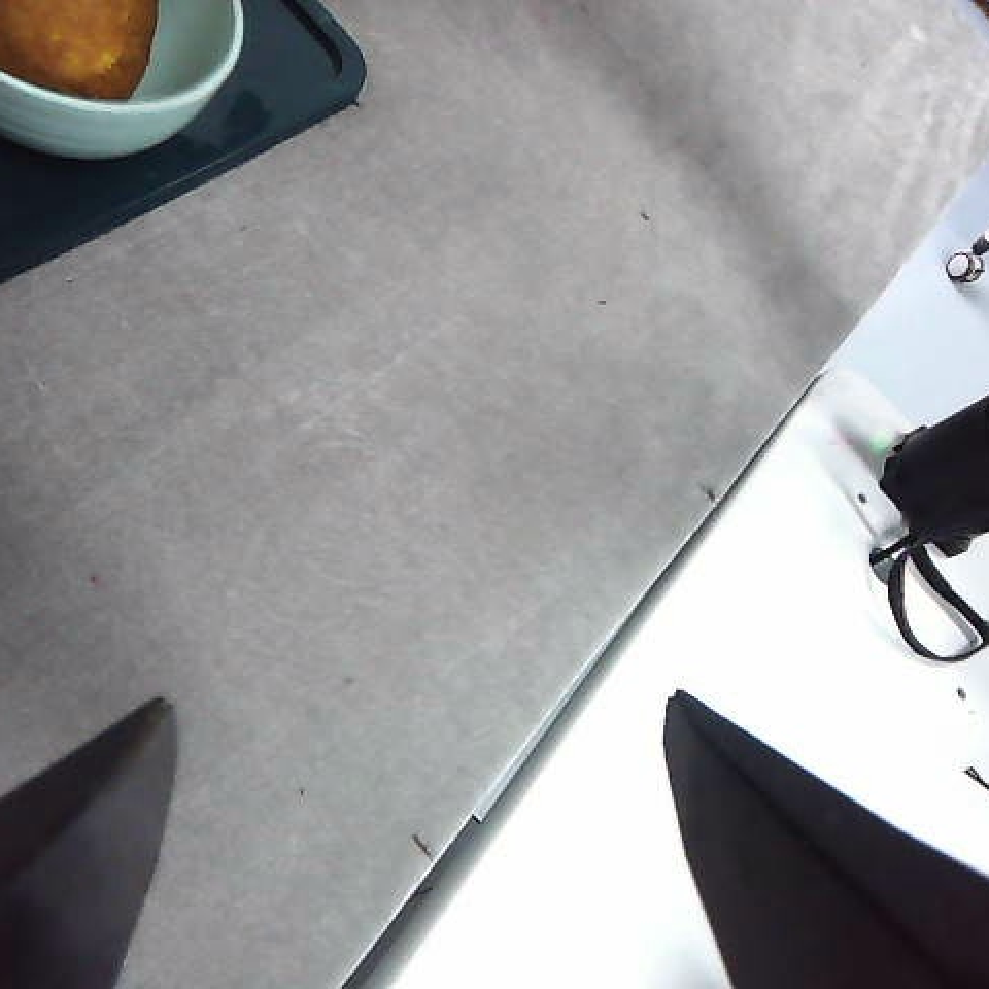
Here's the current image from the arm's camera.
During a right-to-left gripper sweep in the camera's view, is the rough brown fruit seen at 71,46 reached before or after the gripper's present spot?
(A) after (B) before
(A)

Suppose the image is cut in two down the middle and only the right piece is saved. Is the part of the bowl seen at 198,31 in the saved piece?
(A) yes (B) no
(B)

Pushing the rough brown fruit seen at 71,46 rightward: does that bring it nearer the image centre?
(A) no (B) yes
(B)

